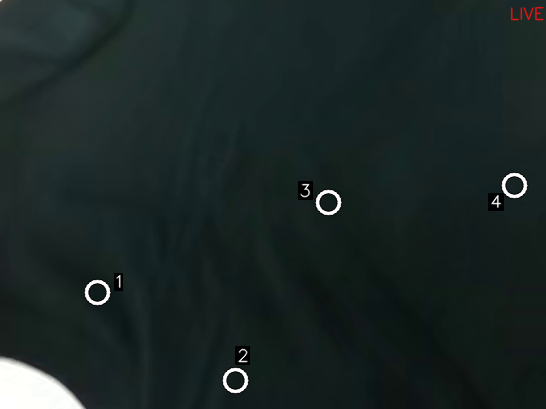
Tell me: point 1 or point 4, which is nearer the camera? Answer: point 4
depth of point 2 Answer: 26.6 cm
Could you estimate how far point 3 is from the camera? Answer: 27.3 cm
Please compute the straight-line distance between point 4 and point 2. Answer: 13.2 cm
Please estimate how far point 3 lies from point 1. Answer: 13.4 cm
